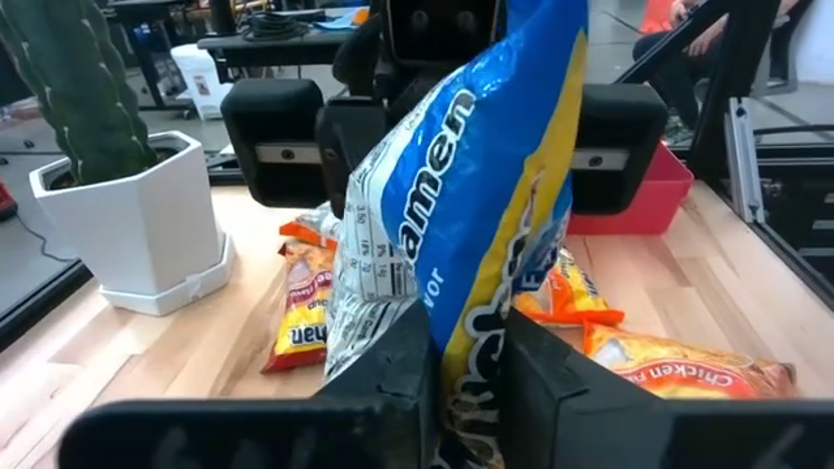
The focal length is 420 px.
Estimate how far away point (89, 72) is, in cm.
32.9
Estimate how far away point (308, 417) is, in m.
0.04
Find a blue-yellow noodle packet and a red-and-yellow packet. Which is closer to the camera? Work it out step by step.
Blue-yellow noodle packet: pixel (461, 180), depth ≈ 7.4 cm
Red-and-yellow packet: pixel (682, 371), depth ≈ 26.9 cm
Depths: 7.4 < 26.9
Closer: blue-yellow noodle packet
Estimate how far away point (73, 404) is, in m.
0.33
